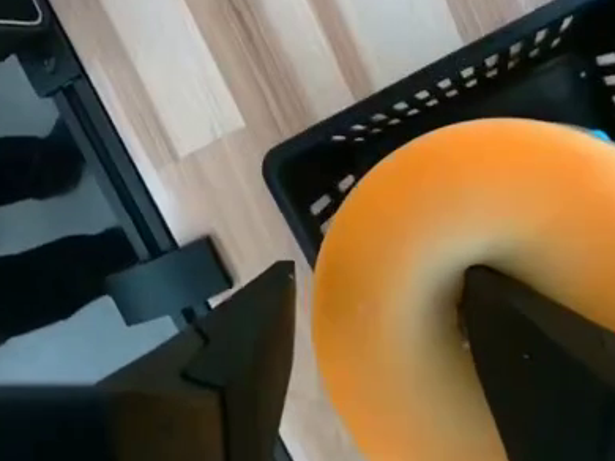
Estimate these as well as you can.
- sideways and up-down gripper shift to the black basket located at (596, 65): right by 0.075 meters, up by 0.038 meters
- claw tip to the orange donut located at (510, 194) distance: 0.033 meters
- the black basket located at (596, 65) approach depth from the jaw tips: 0.075 meters
